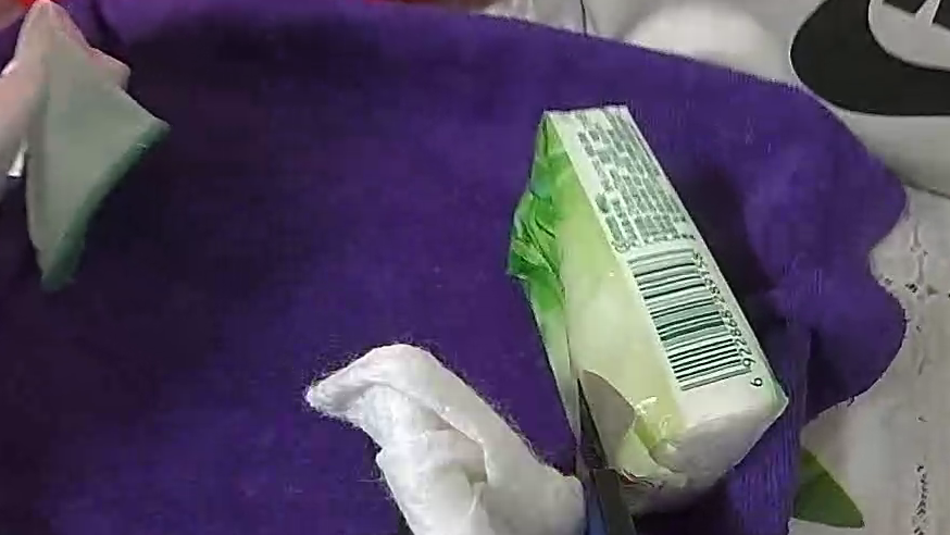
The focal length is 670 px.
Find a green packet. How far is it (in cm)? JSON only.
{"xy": [632, 301], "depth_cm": 11.3}
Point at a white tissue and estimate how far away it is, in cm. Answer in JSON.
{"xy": [492, 518], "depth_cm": 10.0}
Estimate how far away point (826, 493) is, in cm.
14.9
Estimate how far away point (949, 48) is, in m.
0.14
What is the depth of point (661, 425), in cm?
10.7
